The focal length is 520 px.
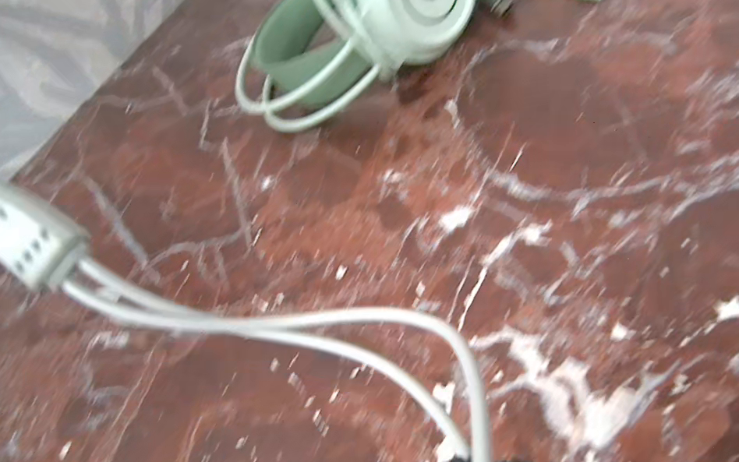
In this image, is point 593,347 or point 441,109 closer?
point 593,347

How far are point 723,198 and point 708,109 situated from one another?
0.200 feet

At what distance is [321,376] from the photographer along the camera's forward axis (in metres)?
0.31

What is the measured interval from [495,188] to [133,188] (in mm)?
345

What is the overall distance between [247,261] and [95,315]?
12.7 cm

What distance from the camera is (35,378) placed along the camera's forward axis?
1.404ft

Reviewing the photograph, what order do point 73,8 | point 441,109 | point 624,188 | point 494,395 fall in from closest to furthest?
point 494,395, point 624,188, point 441,109, point 73,8

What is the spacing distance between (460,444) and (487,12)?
12.74 inches

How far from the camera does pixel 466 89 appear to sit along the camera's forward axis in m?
0.38

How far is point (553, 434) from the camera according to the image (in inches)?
8.90

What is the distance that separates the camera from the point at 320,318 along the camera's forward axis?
31.9 centimetres

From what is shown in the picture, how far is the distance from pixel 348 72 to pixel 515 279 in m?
0.20

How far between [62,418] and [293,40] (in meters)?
0.32

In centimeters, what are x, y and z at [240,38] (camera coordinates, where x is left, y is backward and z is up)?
(13.5, -61.0, 20.1)

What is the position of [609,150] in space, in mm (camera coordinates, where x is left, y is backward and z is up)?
(-142, -287, 44)

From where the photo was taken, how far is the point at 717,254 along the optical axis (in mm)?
225

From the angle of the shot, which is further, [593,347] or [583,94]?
[583,94]

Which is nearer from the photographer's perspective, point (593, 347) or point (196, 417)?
point (593, 347)

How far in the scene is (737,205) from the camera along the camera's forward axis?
23.1cm

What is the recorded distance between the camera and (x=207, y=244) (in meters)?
0.42

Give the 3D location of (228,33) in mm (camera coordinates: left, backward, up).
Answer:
(153, -631, 212)

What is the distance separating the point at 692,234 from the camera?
23.6 centimetres

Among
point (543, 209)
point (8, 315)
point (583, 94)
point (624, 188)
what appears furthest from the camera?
point (8, 315)
